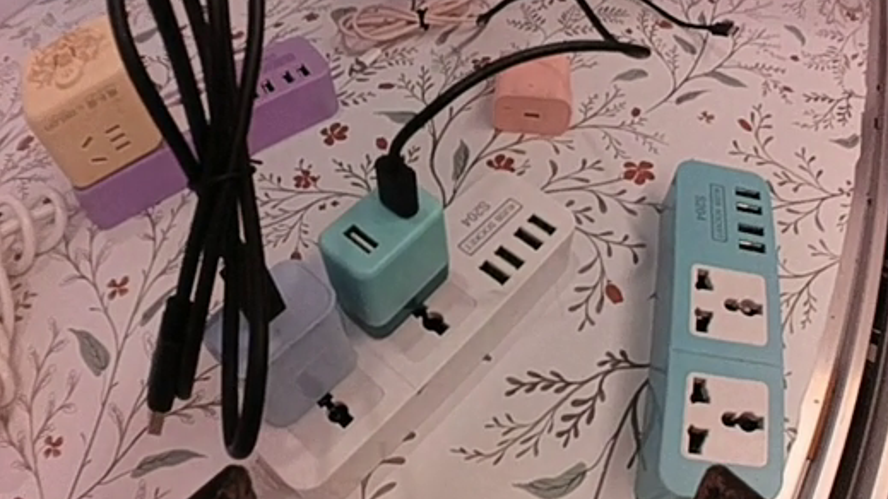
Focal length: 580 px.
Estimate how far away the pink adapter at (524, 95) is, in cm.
30.8
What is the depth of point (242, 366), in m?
0.156
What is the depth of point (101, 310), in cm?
24.7
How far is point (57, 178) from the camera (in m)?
0.301
